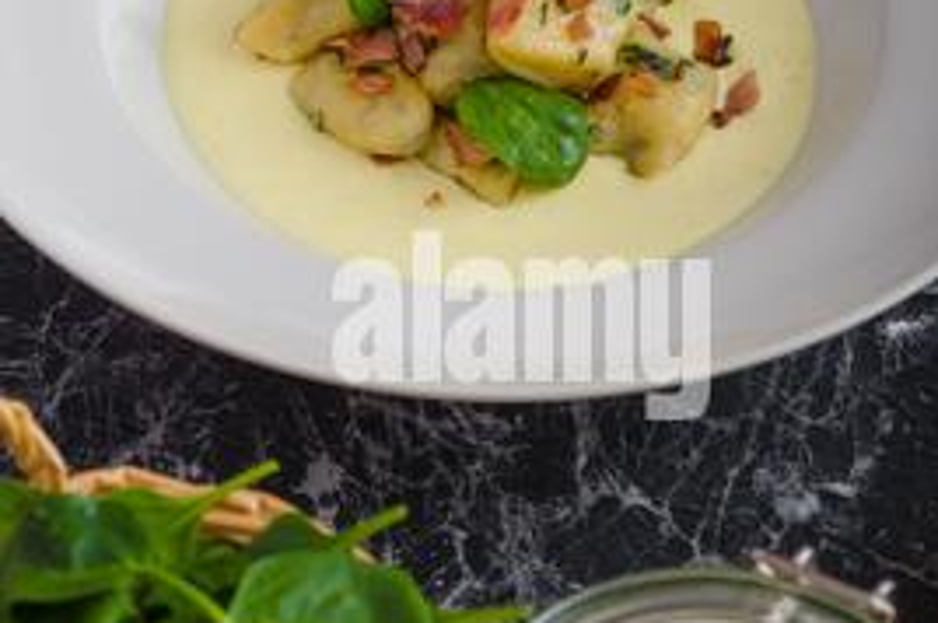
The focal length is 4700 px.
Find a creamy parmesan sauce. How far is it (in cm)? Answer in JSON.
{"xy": [411, 194], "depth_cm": 116.8}
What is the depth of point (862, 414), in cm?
113.6
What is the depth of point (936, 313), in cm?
116.4
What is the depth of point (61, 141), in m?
1.134
